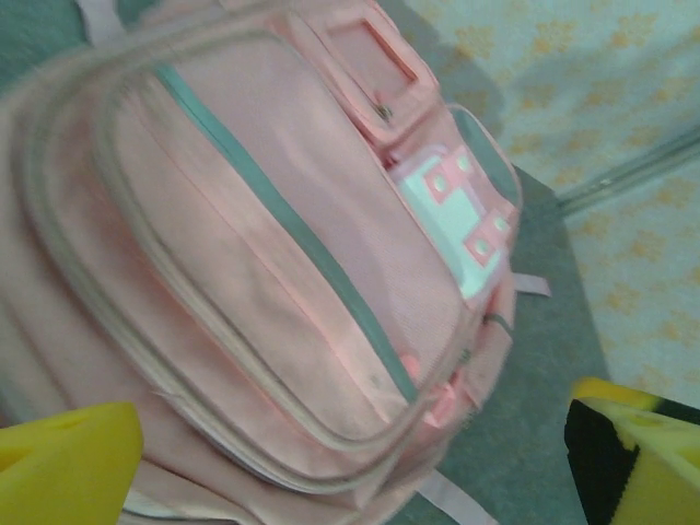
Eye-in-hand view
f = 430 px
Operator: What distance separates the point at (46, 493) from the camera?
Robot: Estimated at 6.9cm.
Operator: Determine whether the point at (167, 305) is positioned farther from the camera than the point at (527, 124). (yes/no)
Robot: No.
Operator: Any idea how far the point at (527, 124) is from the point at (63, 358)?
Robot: It's about 65.4cm.
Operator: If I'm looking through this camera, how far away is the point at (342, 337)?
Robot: About 21.2cm from the camera.
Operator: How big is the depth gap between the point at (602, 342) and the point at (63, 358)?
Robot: 55.4cm more distance.
